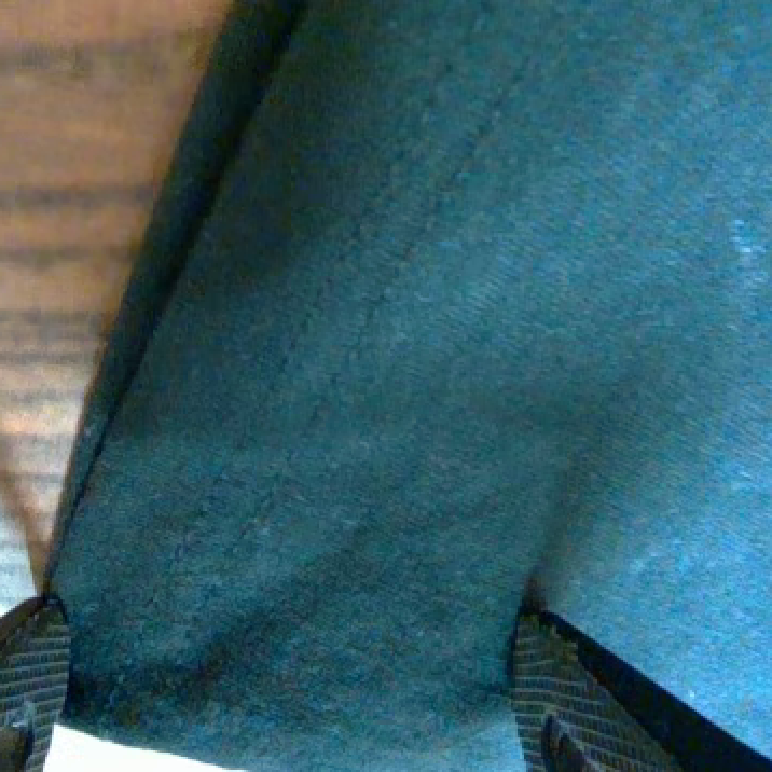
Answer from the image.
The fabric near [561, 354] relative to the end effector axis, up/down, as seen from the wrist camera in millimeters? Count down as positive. -42
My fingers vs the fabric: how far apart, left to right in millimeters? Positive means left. -30
